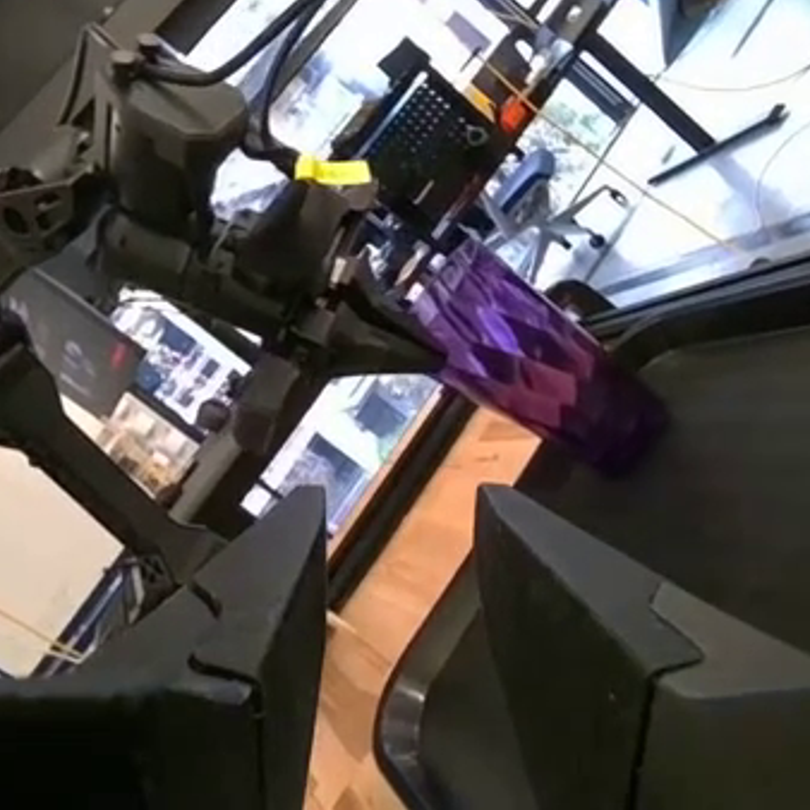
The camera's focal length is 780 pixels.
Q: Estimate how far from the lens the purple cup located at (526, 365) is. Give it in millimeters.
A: ~465 millimeters
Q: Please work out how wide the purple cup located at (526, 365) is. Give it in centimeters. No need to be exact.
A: ~7 centimeters
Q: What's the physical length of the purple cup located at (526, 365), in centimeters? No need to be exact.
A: ~17 centimeters
